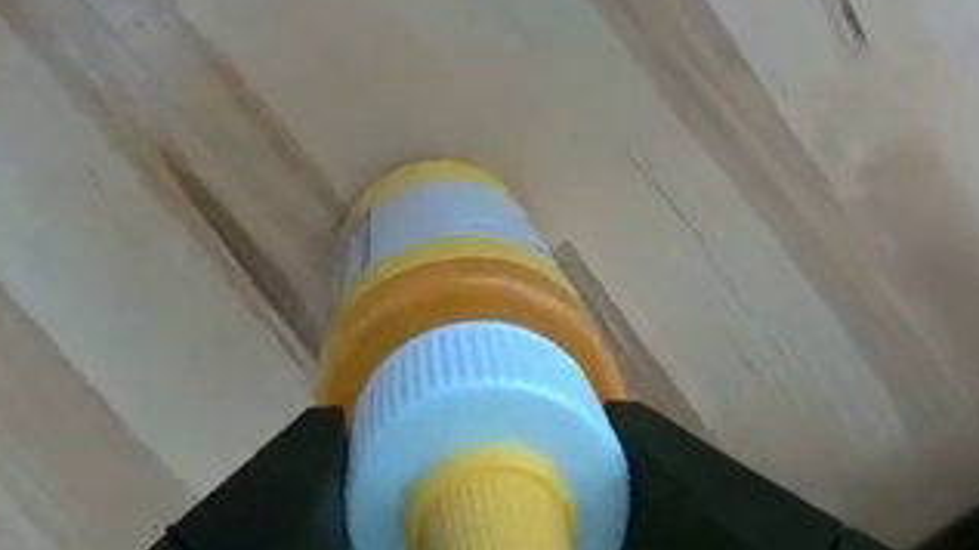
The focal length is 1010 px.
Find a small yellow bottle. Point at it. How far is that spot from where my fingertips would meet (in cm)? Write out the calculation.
Where the fingertips would meet: at (495, 460), depth ≈ 10.9 cm
Small yellow bottle: at (470, 369), depth ≈ 9.1 cm
Forward = object depth − fingertip depth = 9.1 − 10.9 = -1.8 cm
Right of the fingertips ≈ -0.4 cm
Down from the fingertips ≈ -1.1 cm
Distance = √(forward² + right² + down²) = √((-1.8)² + (-0.4)² + (-1.1)²) = 2.1 cm
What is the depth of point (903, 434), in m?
0.195
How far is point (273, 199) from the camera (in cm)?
18.1
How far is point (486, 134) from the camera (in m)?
0.178
